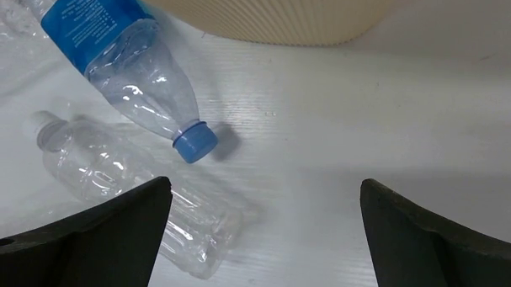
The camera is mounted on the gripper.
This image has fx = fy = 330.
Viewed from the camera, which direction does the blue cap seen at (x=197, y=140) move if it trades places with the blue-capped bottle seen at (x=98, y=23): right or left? left
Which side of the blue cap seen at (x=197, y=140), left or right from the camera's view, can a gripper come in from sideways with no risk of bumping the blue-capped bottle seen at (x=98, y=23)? right
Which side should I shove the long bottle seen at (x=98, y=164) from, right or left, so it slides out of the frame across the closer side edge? right
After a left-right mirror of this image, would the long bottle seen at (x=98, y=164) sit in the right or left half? right
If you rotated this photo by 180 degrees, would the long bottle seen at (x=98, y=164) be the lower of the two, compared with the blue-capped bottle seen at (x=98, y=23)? no
